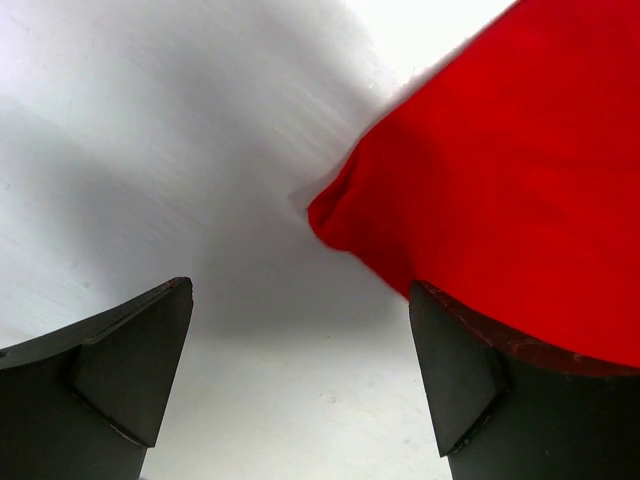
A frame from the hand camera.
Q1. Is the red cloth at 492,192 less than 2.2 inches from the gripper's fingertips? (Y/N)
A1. N

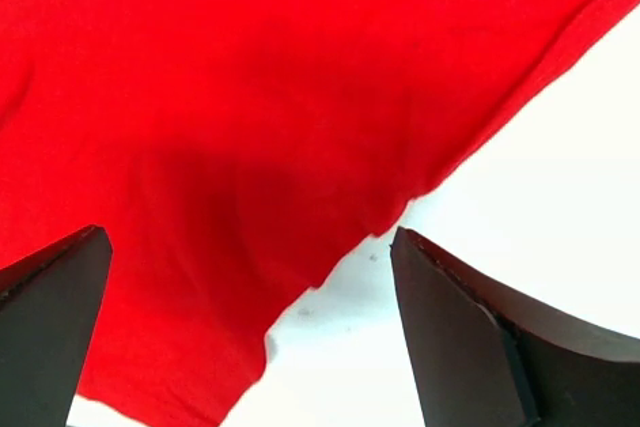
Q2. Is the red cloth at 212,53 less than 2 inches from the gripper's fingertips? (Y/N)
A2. N

